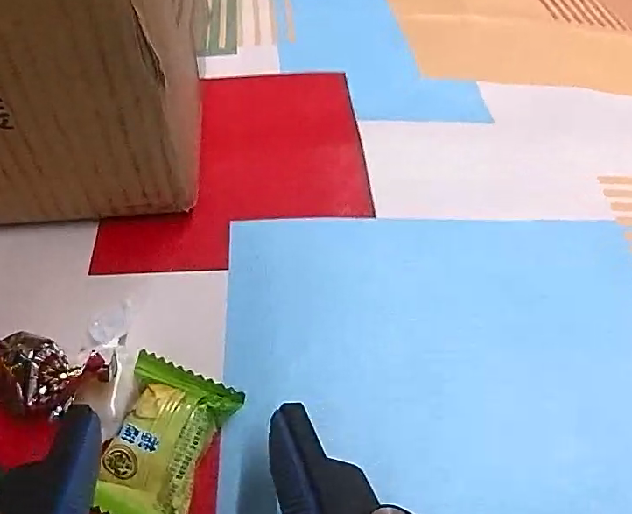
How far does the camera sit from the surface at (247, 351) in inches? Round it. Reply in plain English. Roughly 6 inches from the viewpoint.
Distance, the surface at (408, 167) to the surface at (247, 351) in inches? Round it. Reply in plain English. About 4 inches apart.
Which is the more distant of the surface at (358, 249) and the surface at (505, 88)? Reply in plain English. The surface at (505, 88) is deeper.
